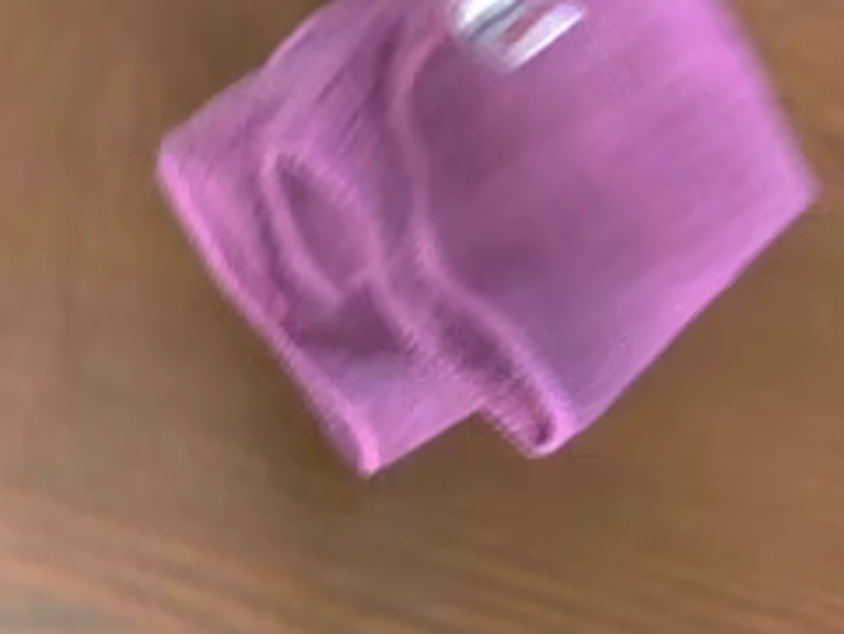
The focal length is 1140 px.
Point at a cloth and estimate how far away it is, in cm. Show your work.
Position in the image: (492, 176)
Endpoints: (269, 341), (736, 30)
Span in pixels = √((736 − 269)² + (341 − 30)²) = 561 px
Physical span ≈ 15.5 cm
Depth = focal length × physical span ÷ span in pixels = 1140 × 15.5 ÷ 561 = 31.5 cm
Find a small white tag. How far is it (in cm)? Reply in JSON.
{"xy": [509, 22], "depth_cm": 28.6}
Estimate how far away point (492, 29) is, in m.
0.284
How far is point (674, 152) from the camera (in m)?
0.305
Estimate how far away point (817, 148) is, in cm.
35.7
